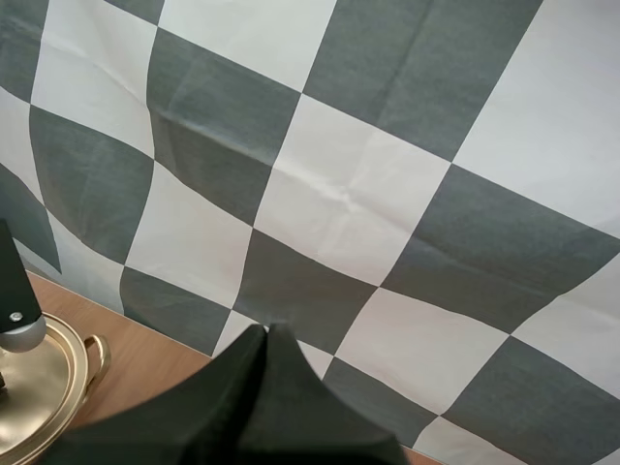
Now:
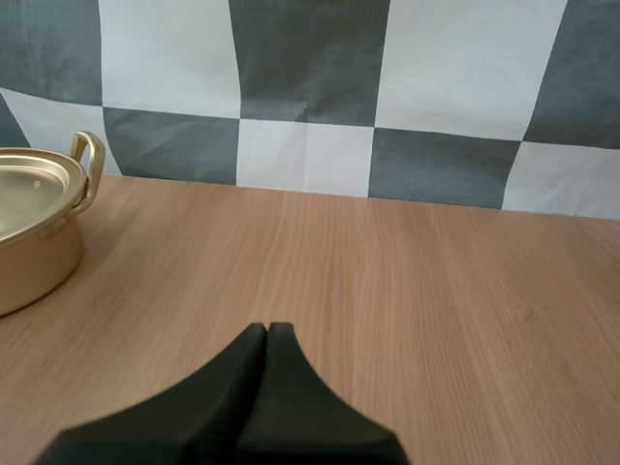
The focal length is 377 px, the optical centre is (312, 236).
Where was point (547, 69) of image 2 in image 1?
[469, 384]
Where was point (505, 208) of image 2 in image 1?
[415, 449]
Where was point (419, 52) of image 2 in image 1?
[381, 333]
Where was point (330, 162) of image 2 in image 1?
hidden
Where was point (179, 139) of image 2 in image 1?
[178, 307]
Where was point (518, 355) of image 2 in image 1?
out of view
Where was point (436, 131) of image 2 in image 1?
[379, 380]
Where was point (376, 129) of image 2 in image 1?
[335, 358]
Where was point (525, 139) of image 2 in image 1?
[442, 415]
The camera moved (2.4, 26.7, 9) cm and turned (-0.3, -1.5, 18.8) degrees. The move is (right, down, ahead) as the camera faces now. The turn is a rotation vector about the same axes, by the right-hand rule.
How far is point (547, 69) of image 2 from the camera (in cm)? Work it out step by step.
Same point in image 1: (469, 384)
Lens distortion: small
Corrected for the turn = (469, 384) rotated by (0.3, 1.5, -18.8) degrees = (520, 323)
Disparity in y = 323 - 69 = 254 px
Pixels from centre = 323 - 236 = 87 px
Depth = (focal length × move down - pixels from centre × move ahead) / disparity = (377 × 26.7 - 87 × 9) / 254 = (10065.9 - 783) / 254 = 9282.9 / 254 = 36.5 cm
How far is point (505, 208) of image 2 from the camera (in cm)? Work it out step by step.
Same point in image 1: (415, 449)
Lens distortion: small
Corrected for the turn = (415, 449) rotated by (0.3, 1.5, -18.8) degrees = (489, 402)
Disparity in y = 402 - 208 = 194 px
Pixels from centre = 402 - 236 = 166 px
Depth = (focal length × move down - pixels from centre × move ahead) / disparity = (377 × 26.7 - 166 × 9) / 194 = (10065.9 - 1494) / 194 = 8571.9 / 194 = 44.2 cm
